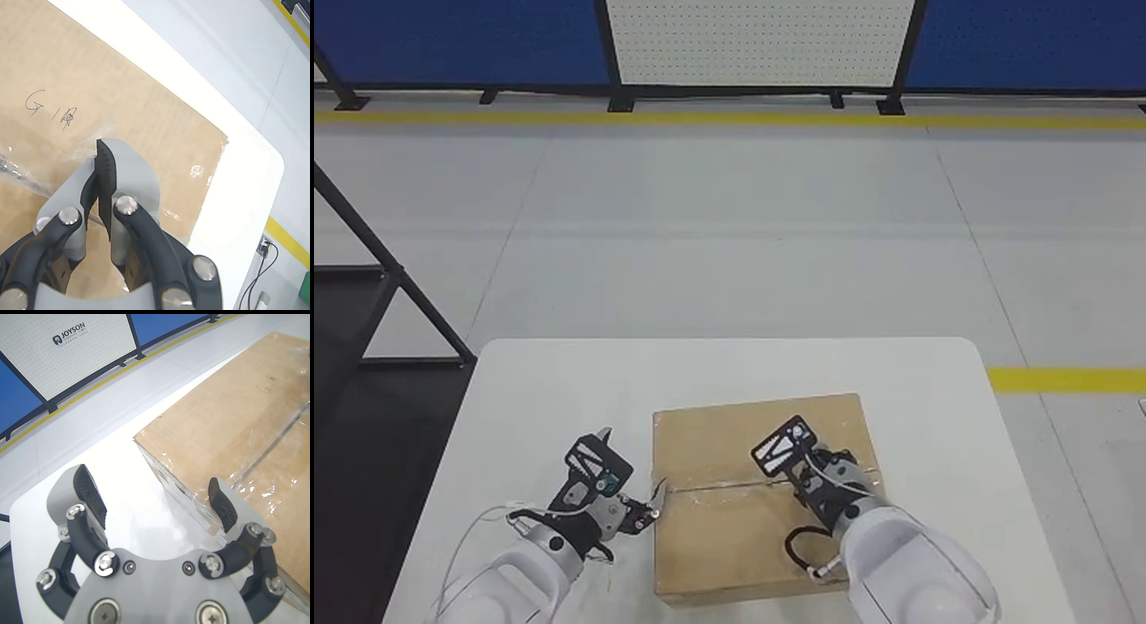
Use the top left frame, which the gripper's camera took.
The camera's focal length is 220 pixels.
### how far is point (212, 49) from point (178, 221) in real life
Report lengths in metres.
1.46m.

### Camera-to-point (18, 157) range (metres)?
0.13m.

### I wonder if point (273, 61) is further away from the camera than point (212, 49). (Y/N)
Y.

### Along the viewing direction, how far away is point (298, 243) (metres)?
1.64m.

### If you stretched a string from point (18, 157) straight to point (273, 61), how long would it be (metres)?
1.99m.

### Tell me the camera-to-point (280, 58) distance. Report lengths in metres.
1.79m.

